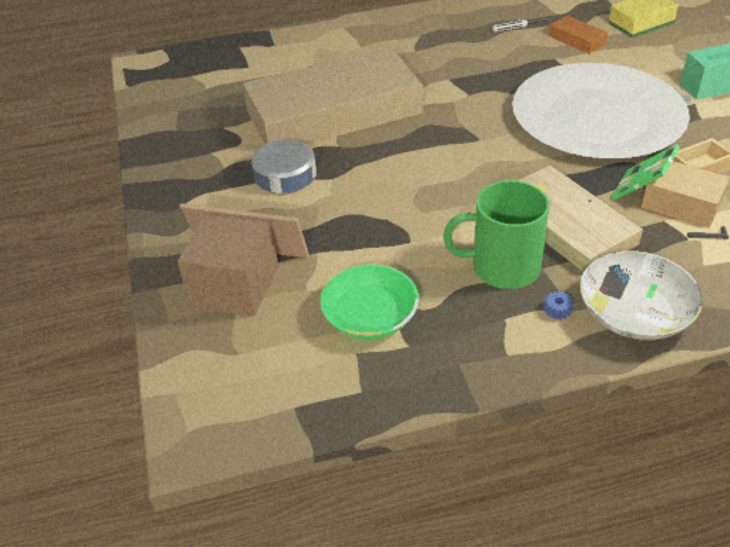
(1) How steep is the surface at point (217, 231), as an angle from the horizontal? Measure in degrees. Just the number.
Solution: 0
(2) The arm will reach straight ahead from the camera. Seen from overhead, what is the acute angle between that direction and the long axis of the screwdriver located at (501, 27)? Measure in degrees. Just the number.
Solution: 77
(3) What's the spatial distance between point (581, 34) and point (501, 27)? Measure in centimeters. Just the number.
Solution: 13.5
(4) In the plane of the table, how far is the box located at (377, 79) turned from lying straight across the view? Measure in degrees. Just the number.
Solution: 21
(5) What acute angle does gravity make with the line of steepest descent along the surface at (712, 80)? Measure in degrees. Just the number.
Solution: 0
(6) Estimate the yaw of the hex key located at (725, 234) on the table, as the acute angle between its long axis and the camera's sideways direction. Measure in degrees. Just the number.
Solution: 7
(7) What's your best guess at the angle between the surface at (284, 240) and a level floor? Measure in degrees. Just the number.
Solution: 75
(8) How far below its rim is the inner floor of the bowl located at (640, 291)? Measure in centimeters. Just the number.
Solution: 3.0
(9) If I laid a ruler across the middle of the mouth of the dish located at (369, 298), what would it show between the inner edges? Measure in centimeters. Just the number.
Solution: 10.4
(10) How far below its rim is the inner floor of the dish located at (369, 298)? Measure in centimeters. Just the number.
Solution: 2.0
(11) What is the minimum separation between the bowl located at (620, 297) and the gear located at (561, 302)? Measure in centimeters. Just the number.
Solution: 1.2
